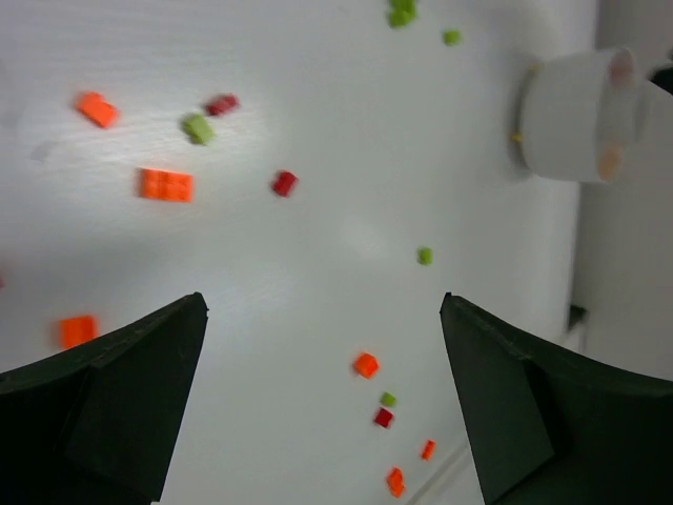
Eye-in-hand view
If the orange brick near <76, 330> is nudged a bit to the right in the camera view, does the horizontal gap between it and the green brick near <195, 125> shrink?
yes

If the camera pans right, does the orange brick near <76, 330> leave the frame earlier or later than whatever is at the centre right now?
earlier

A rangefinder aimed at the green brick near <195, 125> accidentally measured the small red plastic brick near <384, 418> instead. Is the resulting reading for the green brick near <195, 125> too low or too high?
too high

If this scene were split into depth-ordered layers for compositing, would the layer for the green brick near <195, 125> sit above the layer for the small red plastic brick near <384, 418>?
yes

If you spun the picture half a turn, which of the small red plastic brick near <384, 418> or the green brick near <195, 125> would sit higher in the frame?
the small red plastic brick

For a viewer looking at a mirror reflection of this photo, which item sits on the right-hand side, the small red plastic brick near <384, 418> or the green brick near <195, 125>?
the green brick

